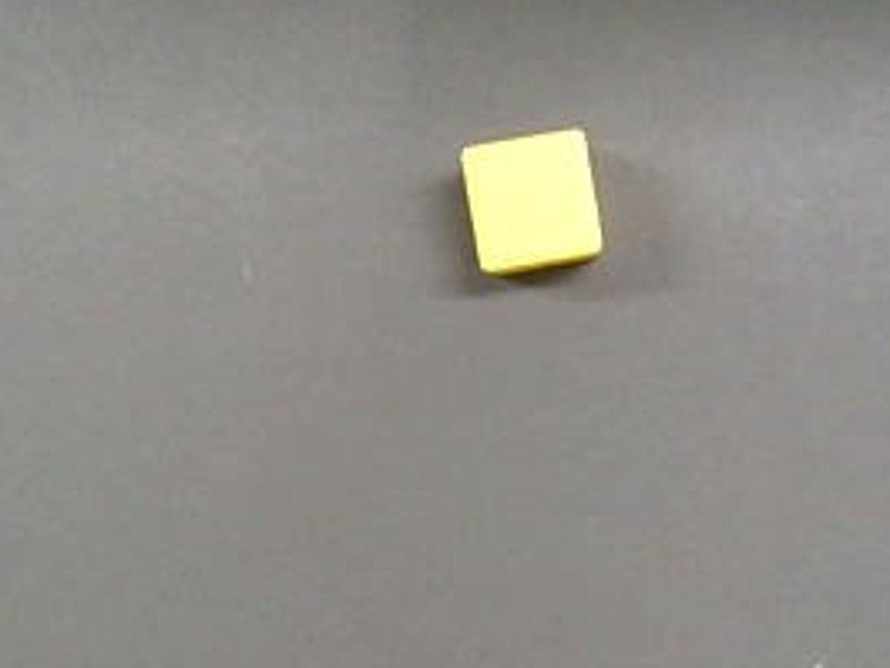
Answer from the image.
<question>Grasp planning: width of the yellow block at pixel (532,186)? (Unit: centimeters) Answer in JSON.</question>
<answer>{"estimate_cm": 5.0}</answer>
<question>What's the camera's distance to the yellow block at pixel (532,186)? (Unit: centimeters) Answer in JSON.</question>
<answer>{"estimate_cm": 51.9}</answer>
